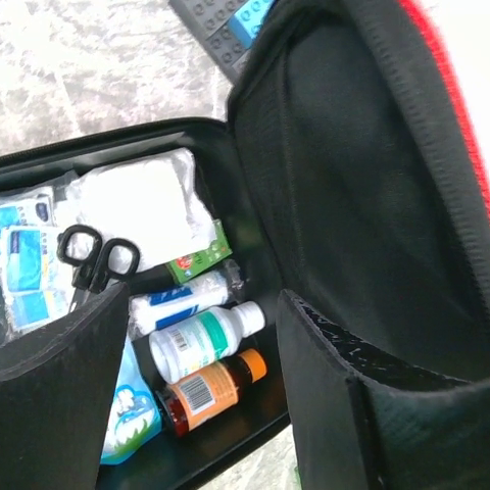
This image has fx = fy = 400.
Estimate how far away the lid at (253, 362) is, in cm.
34.8
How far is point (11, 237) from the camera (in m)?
0.280
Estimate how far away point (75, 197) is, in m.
0.311
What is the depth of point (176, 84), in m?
0.374
